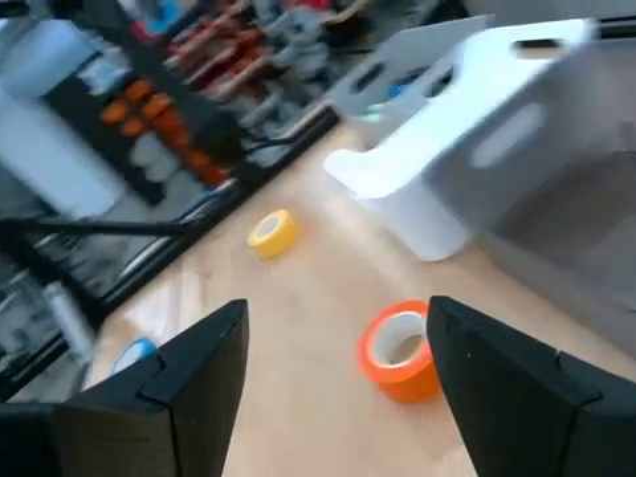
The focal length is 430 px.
Is the orange tape at (410, 362) within 0.13 metres of the gripper's fingertips by straight-line distance?
no
Which side of the orange tape at (410, 362) is the yellow tape at (274, 233) on in the image, left or right?
left
Is the orange tape at (410, 362) at a smaller or larger distance from the camera than the yellow tape at (274, 233)? Say closer or farther.
closer
Vertically in the image, from the orange tape at (410, 362) to the yellow tape at (274, 233): up or down?
up
